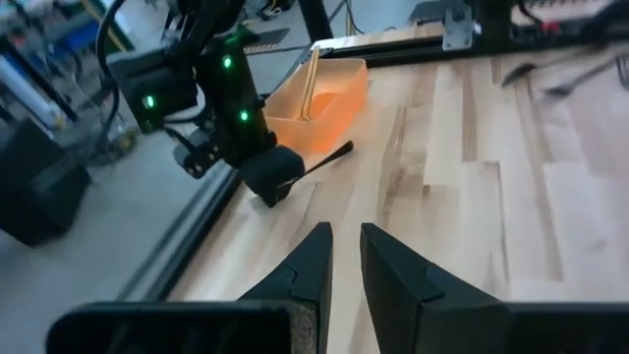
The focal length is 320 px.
[request] From where this photo was taken, how far away is the spot at <262, 158> (centimetres)?
[reply] 35 cm
[request] What's the distance from my viewpoint to the spot at <31, 331> (centimetres)?
[reply] 148 cm
[request] Compare the spot at <189, 181> with the spot at <30, 43>: which one is closer to the camera?
[reply] the spot at <189, 181>
[request] How far off is the spot at <119, 212> from whoever took this picture (centimetres)?
[reply] 197 cm
